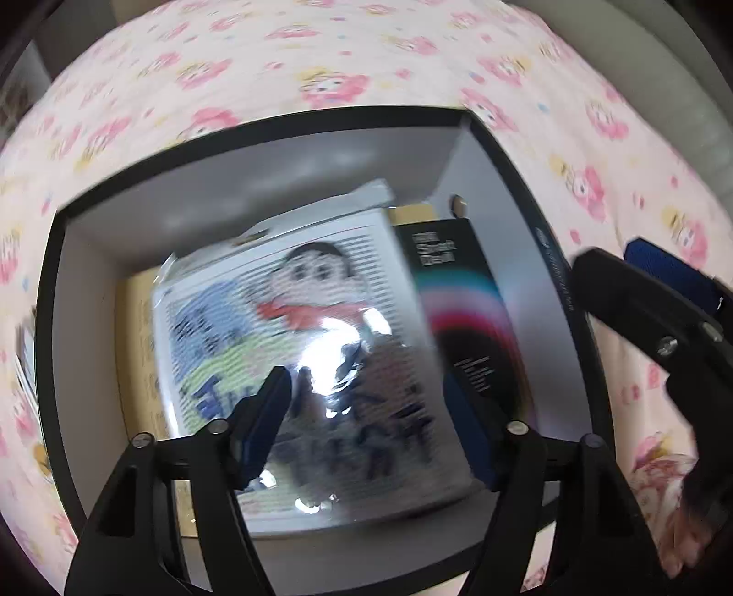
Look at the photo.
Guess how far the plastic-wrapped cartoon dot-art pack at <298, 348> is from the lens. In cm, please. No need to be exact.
15 cm
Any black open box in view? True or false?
true
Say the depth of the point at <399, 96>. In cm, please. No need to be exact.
26 cm
